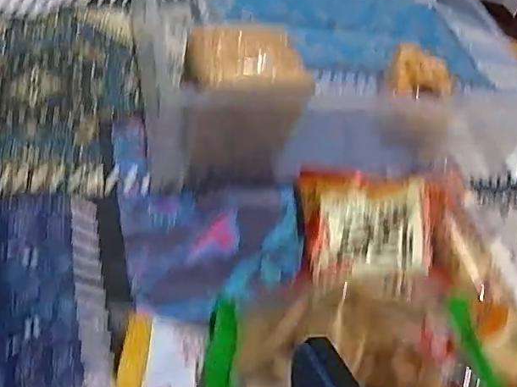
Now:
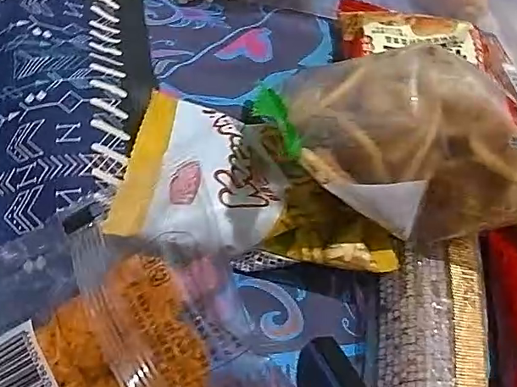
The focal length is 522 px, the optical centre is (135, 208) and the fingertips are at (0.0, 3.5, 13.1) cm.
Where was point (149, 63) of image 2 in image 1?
[126, 281]
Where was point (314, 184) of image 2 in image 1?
out of view
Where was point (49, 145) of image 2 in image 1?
[48, 379]
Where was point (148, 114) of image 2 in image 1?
[127, 344]
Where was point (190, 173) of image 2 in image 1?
out of view
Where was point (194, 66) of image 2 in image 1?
[167, 276]
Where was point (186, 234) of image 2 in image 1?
out of view
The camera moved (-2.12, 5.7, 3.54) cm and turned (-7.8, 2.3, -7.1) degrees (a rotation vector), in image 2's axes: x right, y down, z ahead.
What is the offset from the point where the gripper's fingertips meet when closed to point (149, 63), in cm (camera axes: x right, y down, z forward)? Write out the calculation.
Same point in image 1: (126, 281)
Lens distortion: small
With the camera's turn undone = (126, 281) rotated by (7.8, -2.3, 7.1) degrees = (101, 207)
Shift in y = 207 - 63 = 144 px
Pixels from centre = 207 - 208 = -1 px
Depth = (focal length * move down - pixels from centre * move ahead) / shift = (522 * 5.7 - (-1) * 3.54) / 144 = (2975.4 - (-3.54)) / 144 = 2978.94 / 144 = 20.7 cm
Right of the camera ~ 0.6 cm
Down from the camera ~ -5.9 cm
From the fingertips = (right, down, depth) - fingertips = (0.6, -5.9, 20.7) - (0.0, 3.5, 13.1) = (0.6, -9.4, 7.6) cm
Between the fingers? no
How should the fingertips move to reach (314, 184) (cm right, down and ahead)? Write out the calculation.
Same point in image 1: out of view, so can't triangulate
Estimated depth ~ 14.8 cm
Right of the camera ~ 5.3 cm
Down from the camera ~ -0.7 cm
From the fingertips = (right, down, depth) - fingertips = (5.3, -0.7, 14.8) - (0.0, 3.5, 13.1) = (5.3, -4.2, 1.7) cm
Between the fingers? no
